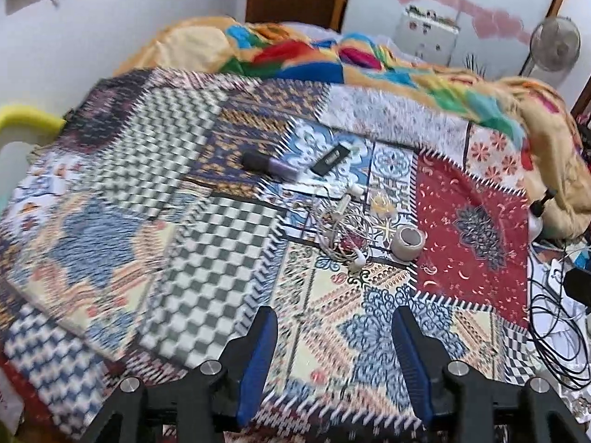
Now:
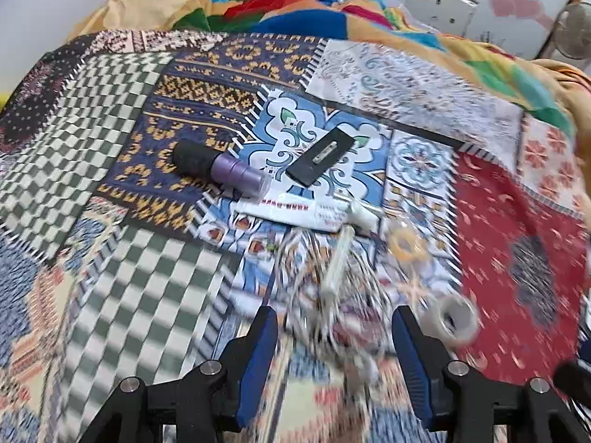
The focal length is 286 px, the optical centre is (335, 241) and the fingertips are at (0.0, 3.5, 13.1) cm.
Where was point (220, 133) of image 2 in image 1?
[267, 147]
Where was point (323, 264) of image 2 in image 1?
[334, 214]
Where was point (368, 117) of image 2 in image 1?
[358, 136]
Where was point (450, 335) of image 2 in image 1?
[407, 246]
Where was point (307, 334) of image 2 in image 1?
[326, 247]
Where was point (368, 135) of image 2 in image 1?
[359, 147]
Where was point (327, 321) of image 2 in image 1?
[337, 240]
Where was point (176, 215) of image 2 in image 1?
[247, 190]
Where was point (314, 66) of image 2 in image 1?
[323, 104]
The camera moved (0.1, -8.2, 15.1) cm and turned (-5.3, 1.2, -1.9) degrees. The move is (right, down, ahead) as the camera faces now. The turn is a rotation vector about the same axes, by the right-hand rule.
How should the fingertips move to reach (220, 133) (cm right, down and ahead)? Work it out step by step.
Match in image 1: (267, 147)
Lens distortion: too large to triangulate
Estimated depth ≈ 22.9 cm
Right of the camera ≈ -10.3 cm
Down from the camera ≈ -9.7 cm
From the fingertips = (right, down, depth) - fingertips = (-10.3, -9.7, 22.9) - (0.0, 3.5, 13.1) = (-10.3, -13.2, 9.8) cm
Would closing now pinch that exact spot? no
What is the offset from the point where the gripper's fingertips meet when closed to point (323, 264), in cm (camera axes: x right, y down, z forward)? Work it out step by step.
Match in image 1: (334, 214)
Lens distortion: small
Without the rotation = (334, 214) rotated by (5.3, -1.2, 1.9) degrees = (329, 187)
Parallax in y = 187 - 264 = -77 px
Pixels from centre = 187 - 241 = -54 px
Depth = (focal length * move down - pixels from centre * move ahead) / parallax = (286 * (-8.2) - (-54) * 15.1) / (-77) = (-2345.2 - (-815.4)) / (-77) = -1529.8 / (-77) = 19.9 cm
Right of the camera = (x - centre x) * depth / focal length = (323 - 335) * 19.9 / 286 = -0.8 cm
Down from the camera = (y - centre y) * depth / focal length = (264 - 241) * 19.9 / 286 = 1.6 cm
From the fingertips = (right, down, depth) - fingertips = (-0.8, 1.6, 19.9) - (0.0, 3.5, 13.1) = (-0.8, -1.9, 6.8) cm
Would closing now pinch that exact spot? no
